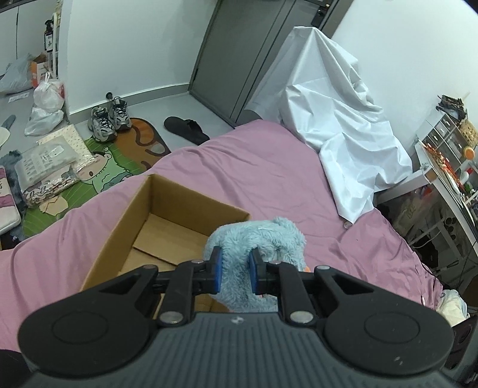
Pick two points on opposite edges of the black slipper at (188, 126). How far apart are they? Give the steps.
Physical size ≈ 11.6 cm
Endpoints: (183, 138), (192, 119)
Size in the image = sqrt((192 - 183)^2 + (138 - 119)^2) = 21 px
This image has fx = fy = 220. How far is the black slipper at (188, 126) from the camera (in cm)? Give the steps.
Depth = focal length * physical size / size in the image = 220 * 11.6 / 21 = 121.5 cm
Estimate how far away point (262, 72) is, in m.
1.116
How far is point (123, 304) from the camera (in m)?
0.061
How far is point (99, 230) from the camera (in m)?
0.293
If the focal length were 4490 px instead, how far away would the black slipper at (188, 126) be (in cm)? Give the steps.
Depth = focal length * physical size / size in the image = 4490 * 11.6 / 21 = 2480.2 cm
